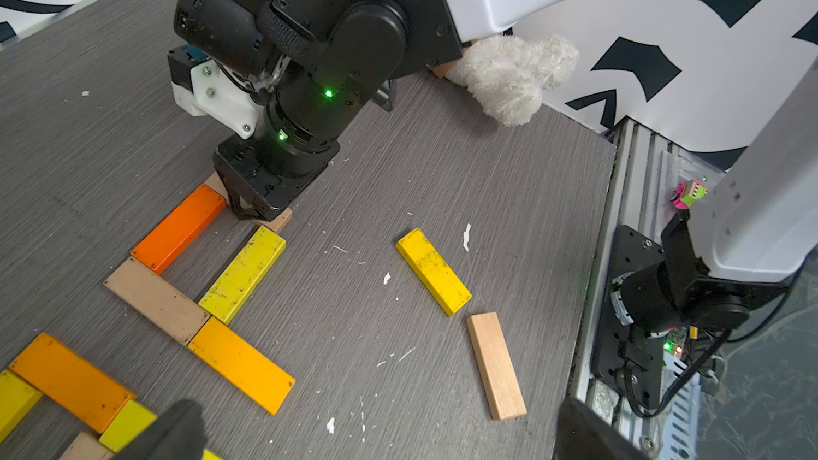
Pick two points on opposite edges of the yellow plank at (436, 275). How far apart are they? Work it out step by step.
Actual size ≈ 9.0 cm
Edge pixels: (405, 236), (461, 307)
Apparent size = √((461 − 405)² + (307 − 236)²) = 90 px
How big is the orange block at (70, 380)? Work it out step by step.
Actual size ≈ 8.6 cm
Edge pixels: (26, 348), (116, 413)
Apparent size = √((116 − 26)² + (413 − 348)²) = 111 px
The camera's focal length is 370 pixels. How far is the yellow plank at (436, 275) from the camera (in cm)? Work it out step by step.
Distance = focal length × actual size ÷ apparent size = 370 × 9.0 ÷ 90 = 37.0 cm
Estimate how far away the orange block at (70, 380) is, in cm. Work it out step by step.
Distance = focal length × actual size ÷ apparent size = 370 × 8.6 ÷ 111 = 28.7 cm
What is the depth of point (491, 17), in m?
0.170
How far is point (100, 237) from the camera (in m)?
0.346
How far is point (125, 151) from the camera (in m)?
0.392
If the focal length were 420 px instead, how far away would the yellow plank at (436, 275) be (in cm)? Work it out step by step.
Distance = focal length × actual size ÷ apparent size = 420 × 9.0 ÷ 90 = 42.0 cm
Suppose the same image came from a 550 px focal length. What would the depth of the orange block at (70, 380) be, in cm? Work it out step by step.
Distance = focal length × actual size ÷ apparent size = 550 × 8.6 ÷ 111 = 42.6 cm
